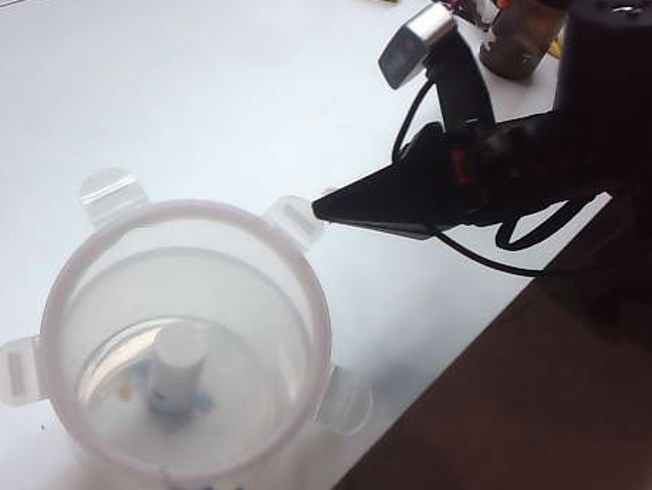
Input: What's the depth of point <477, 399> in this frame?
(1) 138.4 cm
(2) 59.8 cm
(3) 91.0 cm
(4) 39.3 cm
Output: (1) 138.4 cm
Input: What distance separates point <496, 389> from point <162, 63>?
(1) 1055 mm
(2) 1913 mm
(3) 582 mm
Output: (1) 1055 mm
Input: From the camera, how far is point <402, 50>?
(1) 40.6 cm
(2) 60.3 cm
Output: (1) 40.6 cm
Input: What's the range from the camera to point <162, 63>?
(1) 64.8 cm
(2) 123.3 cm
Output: (1) 64.8 cm
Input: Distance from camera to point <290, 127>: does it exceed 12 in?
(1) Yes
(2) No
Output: (1) Yes
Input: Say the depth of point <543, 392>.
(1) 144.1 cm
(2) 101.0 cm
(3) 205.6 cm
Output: (1) 144.1 cm
